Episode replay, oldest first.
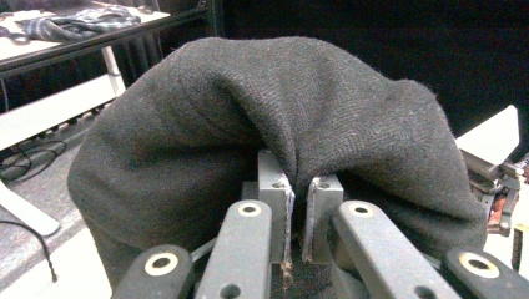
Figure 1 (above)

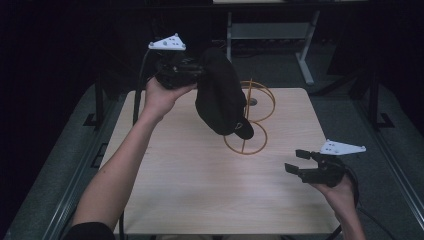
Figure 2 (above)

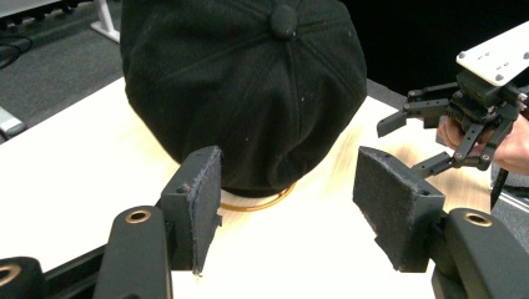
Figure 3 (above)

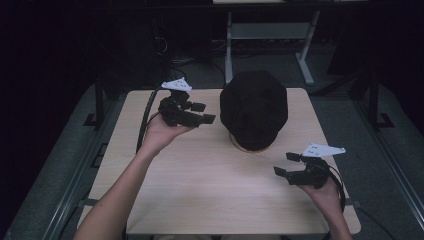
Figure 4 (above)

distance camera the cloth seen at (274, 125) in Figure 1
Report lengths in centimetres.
about 7.9 centimeters
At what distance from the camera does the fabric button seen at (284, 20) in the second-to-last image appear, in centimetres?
about 16.3 centimeters
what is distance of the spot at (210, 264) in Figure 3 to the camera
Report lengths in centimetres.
about 29.3 centimeters
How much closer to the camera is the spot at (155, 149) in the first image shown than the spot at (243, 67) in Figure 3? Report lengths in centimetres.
8.2 centimeters
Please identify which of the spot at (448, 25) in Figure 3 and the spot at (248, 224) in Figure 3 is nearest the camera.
the spot at (248, 224) in Figure 3
